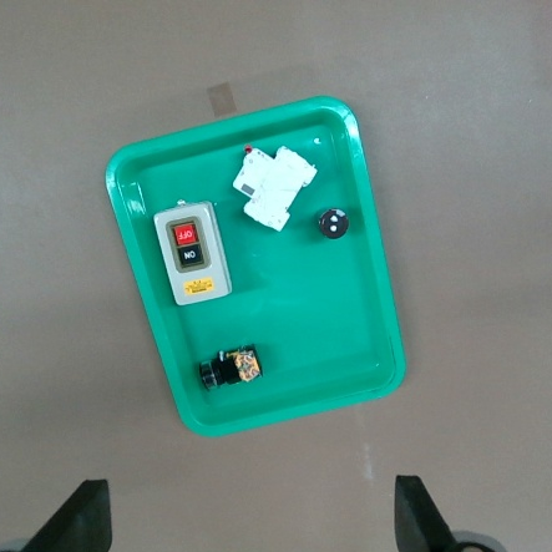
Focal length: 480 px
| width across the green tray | 26.1 centimeters |
